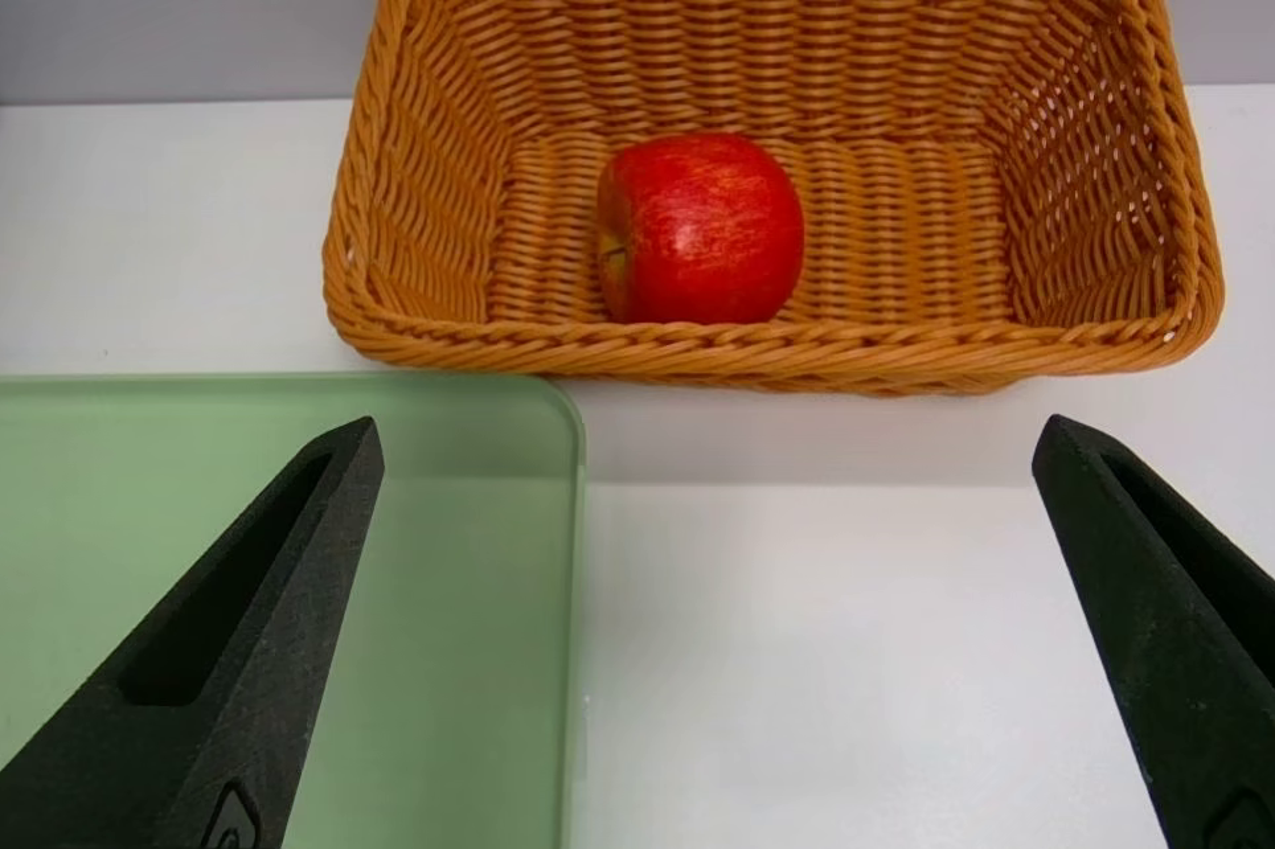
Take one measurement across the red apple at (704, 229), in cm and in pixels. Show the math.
True span ≈ 7.6 cm
Edges: (597, 229), (804, 229)
Span in pixels = 804 − 597 = 207 px
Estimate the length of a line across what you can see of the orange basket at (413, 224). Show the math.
True span ≈ 29.6 cm
Edges: (333, 198), (1208, 198)
Span in pixels = 1208 − 333 = 875 px
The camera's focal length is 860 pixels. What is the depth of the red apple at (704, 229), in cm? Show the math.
Distance = focal length × true span / span in pixels = 860 × 7.6 / 207 = 31.6 cm
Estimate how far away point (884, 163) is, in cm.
38.8
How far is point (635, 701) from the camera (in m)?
0.320
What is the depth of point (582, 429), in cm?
35.0
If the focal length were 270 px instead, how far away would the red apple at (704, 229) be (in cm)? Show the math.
Distance = focal length × true span / span in pixels = 270 × 7.6 / 207 = 9.9 cm
